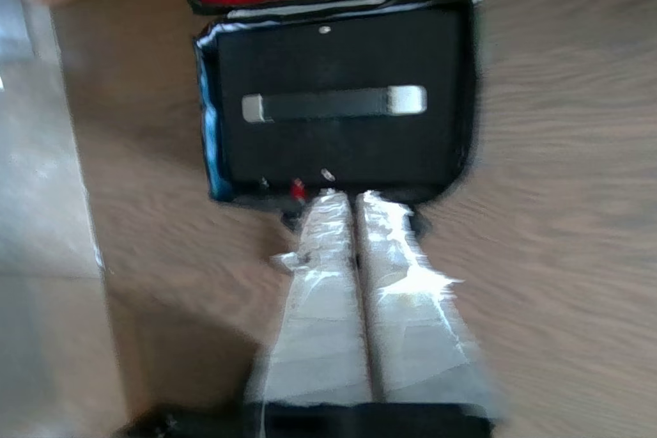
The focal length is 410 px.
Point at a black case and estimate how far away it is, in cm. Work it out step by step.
Location: (307, 55)
Endpoints: (202, 111), (475, 98)
Size in the image = √((475 - 202)² + (111 - 98)²) = 273 px
True size ≈ 30.0 cm
Distance = focal length × true size / size in the image = 410 × 30.0 / 273 = 45.1 cm
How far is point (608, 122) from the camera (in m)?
0.48
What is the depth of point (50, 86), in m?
0.77
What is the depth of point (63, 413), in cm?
94.7
